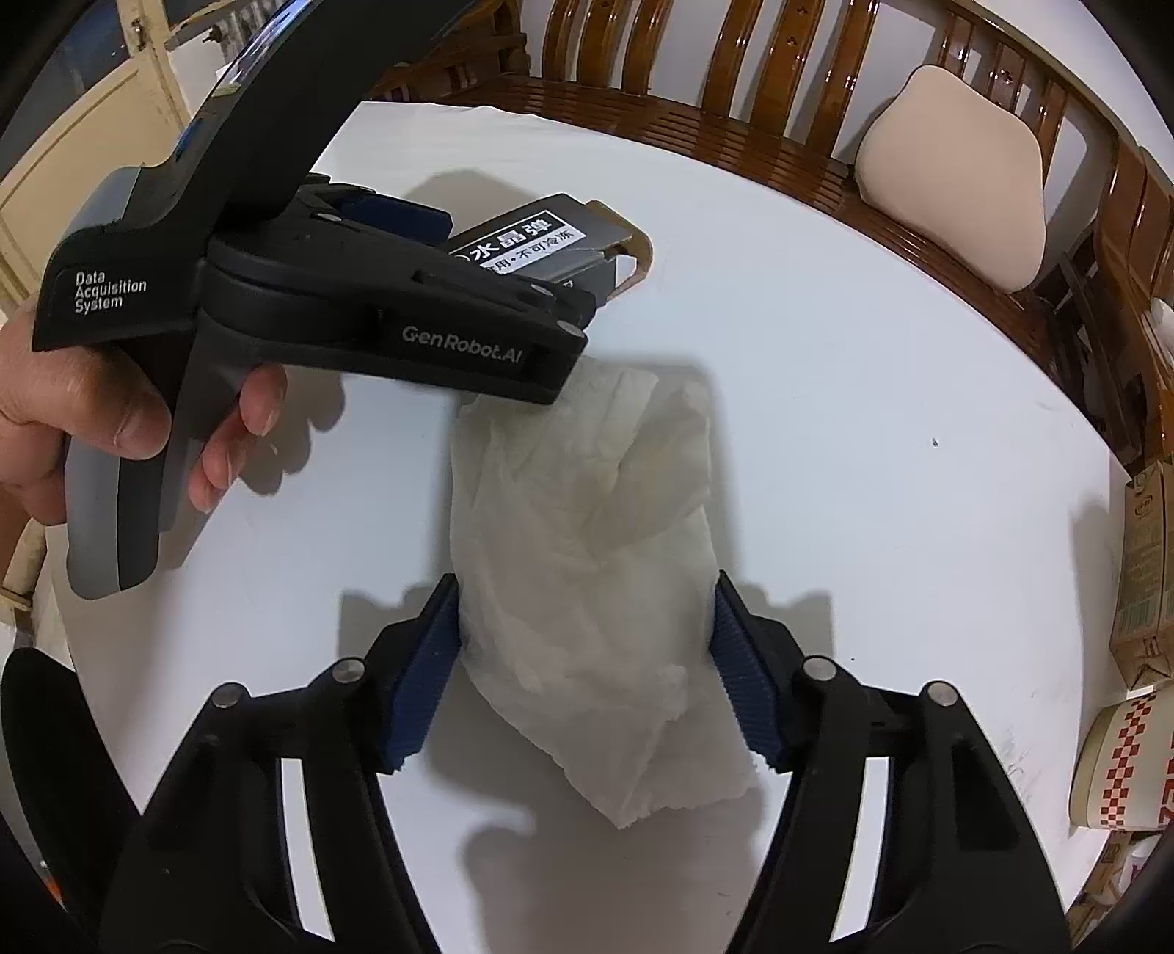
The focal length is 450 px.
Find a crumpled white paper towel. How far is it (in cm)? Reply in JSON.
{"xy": [588, 566], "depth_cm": 10.3}
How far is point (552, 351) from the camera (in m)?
0.100
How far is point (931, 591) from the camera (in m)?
0.118
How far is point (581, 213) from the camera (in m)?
0.152
